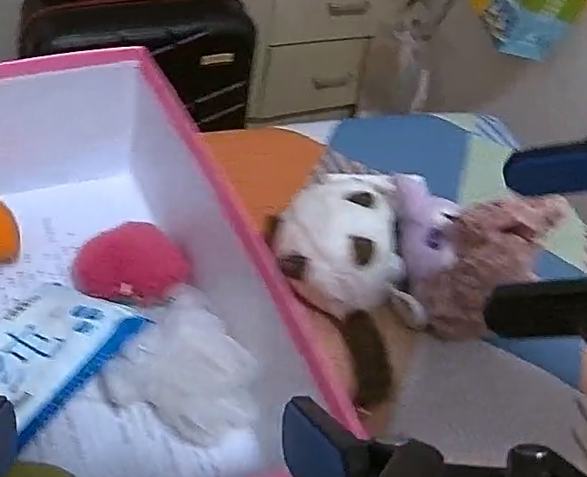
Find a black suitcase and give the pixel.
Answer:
[134,34]

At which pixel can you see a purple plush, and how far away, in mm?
(427, 226), 436 mm

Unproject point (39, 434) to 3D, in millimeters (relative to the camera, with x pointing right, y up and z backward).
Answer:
(-130, -104, -310)

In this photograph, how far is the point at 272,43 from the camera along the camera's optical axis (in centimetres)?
127.9

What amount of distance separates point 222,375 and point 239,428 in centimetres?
3.2

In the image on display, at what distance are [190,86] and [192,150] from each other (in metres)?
0.650

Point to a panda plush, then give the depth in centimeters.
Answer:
(344,244), 37.9 centimeters

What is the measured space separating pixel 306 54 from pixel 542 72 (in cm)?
51.0

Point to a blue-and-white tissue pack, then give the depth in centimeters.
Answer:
(32, 356), 30.6 centimeters

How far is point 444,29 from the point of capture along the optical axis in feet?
4.267

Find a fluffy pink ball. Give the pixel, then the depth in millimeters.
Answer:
(132,265), 360 millimeters

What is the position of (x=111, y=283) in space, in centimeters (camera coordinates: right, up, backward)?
(-10.3, -2.5, -35.7)

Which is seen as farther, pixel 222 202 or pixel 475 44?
pixel 475 44

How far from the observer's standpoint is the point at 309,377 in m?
0.264

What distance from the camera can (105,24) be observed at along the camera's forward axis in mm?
863

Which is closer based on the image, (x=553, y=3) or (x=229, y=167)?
(x=229, y=167)

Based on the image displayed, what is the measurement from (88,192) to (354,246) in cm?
19.1

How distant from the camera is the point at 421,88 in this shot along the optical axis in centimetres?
132.1

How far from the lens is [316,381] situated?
0.259 m

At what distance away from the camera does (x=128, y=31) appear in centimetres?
87.2

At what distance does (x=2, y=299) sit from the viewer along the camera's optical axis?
1.183 ft

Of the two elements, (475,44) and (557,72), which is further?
(475,44)
